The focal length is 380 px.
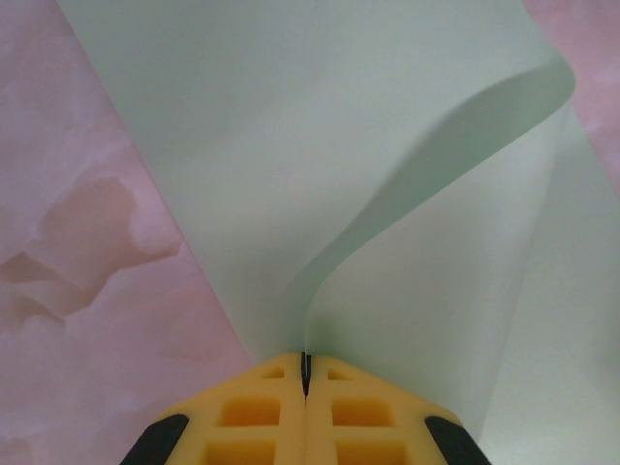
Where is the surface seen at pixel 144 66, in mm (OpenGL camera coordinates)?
(-39, 41, -92)

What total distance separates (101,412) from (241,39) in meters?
0.100

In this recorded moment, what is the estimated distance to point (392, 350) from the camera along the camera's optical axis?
0.095 m

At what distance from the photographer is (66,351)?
9.7 cm

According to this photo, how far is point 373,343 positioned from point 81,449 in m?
0.081

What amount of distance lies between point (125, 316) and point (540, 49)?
12.1cm

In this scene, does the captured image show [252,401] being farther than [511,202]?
No

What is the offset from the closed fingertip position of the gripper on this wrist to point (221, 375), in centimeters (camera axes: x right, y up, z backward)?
(-2.2, -0.1, -0.3)

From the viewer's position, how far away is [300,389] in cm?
7.2

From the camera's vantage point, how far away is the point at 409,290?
0.094 m

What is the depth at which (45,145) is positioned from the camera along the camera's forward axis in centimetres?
9.4

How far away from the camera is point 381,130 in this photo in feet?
0.302

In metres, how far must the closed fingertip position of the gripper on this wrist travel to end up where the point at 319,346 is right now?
0.007

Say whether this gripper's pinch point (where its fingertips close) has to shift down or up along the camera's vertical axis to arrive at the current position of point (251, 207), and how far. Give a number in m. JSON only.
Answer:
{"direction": "up", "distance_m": 0.041}

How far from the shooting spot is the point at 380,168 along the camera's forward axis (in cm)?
9.3

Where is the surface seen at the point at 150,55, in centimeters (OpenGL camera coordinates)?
(-3.7, 4.4, -9.2)

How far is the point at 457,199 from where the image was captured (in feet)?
0.305

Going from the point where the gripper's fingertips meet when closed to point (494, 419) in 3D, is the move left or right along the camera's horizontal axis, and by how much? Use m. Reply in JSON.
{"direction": "right", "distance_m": 0.048}

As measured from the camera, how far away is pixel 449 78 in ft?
0.299

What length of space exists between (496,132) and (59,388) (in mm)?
127

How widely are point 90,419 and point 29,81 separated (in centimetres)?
8.7

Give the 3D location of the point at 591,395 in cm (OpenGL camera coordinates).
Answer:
(7.2, -4.0, -9.5)

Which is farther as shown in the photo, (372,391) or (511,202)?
(511,202)
